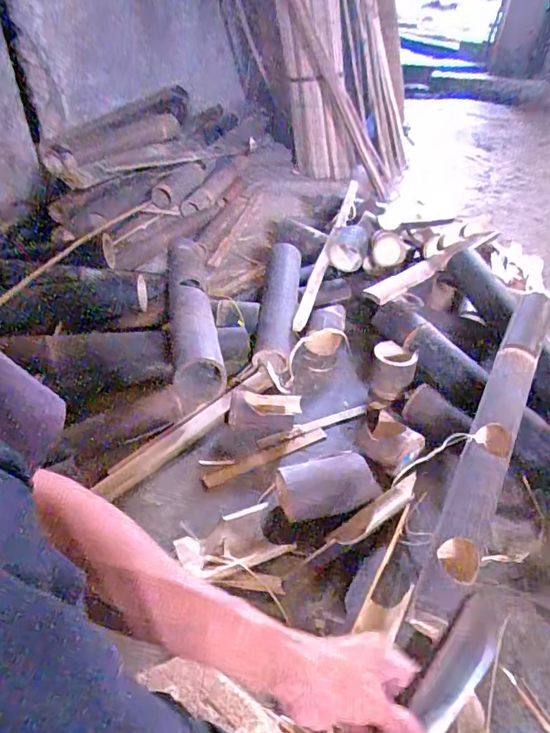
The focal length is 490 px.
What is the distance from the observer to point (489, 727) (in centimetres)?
51.6

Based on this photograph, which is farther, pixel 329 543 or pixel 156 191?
pixel 156 191

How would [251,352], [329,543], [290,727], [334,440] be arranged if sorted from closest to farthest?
[290,727] → [329,543] → [334,440] → [251,352]

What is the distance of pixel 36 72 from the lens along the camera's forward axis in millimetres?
1380

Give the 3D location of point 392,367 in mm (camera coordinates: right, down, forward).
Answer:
(215, 3, 891)

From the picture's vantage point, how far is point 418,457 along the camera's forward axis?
0.739 meters

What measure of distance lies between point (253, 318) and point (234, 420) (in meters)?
0.259

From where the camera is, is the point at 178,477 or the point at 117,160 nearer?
the point at 178,477

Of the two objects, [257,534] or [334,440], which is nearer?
[257,534]

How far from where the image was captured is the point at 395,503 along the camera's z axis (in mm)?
670

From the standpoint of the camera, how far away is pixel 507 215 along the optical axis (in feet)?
4.816

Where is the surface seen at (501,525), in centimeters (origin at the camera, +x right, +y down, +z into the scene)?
(33.8, 23.8, 72.4)

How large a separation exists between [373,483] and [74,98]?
48.97 inches

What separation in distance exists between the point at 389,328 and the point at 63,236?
2.456 feet

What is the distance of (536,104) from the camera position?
1.741 meters

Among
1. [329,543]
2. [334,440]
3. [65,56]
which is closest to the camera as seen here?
[329,543]

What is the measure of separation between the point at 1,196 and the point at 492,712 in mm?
1304

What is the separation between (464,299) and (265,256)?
455mm

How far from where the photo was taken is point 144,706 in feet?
1.169

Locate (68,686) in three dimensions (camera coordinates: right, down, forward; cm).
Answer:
(-14.3, 22.1, 33.1)

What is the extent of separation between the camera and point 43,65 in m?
1.376

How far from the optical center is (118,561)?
354mm

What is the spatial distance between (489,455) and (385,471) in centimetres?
14.8
